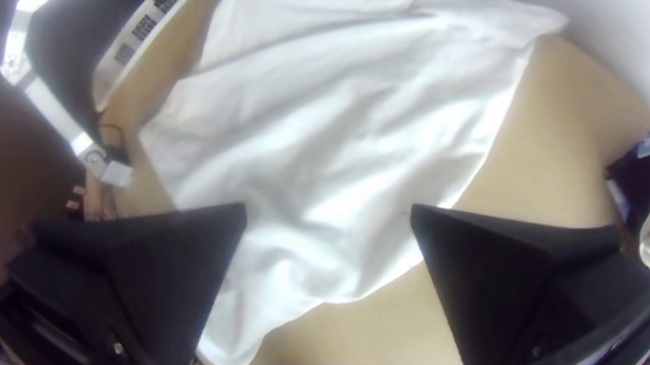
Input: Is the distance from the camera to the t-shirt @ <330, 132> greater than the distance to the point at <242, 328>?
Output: yes
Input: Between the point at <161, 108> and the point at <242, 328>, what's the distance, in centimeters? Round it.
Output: 45 centimeters
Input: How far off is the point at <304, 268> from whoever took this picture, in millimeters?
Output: 320 millimeters
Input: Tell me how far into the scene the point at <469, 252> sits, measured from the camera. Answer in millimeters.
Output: 72 millimeters
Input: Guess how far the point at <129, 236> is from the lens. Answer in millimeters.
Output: 52 millimeters
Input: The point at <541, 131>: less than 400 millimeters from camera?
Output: yes
